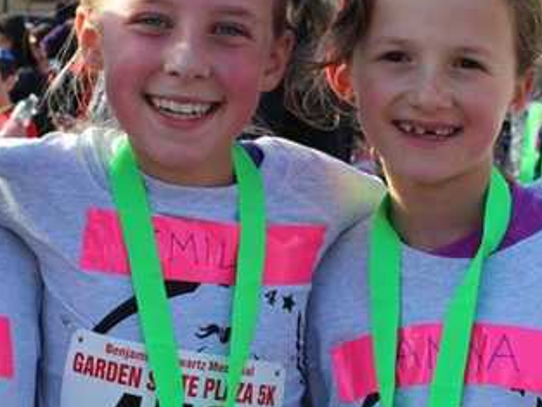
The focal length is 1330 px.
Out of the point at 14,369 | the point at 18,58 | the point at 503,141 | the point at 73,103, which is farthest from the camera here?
the point at 18,58

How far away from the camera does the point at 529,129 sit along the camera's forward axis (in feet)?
17.5

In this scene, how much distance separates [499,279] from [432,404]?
0.74 ft

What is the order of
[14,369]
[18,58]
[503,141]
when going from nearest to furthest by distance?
[14,369] < [503,141] < [18,58]

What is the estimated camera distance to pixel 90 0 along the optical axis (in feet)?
7.54

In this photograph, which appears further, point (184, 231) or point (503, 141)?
point (503, 141)

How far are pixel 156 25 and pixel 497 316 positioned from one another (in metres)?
0.70

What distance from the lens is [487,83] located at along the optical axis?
2181 mm

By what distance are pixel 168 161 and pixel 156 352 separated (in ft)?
1.01

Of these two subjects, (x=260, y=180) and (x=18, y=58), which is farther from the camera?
(x=18, y=58)

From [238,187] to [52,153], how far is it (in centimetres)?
33

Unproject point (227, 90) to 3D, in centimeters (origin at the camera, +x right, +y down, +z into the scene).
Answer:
(-7, -18, 211)

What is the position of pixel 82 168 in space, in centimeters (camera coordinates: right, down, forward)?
(-31, -6, 221)

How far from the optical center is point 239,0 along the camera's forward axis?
7.02ft

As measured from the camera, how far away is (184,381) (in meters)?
2.07

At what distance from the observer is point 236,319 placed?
82.0 inches

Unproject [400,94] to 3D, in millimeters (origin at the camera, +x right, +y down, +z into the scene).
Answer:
(207, -175, 2170)

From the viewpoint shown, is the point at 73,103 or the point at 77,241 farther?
the point at 73,103

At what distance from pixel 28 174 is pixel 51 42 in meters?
4.18

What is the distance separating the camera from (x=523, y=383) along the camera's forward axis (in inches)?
80.2

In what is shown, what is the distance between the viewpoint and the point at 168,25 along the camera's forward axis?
211cm

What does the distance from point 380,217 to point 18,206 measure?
60 centimetres

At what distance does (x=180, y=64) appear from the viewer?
2.07 m
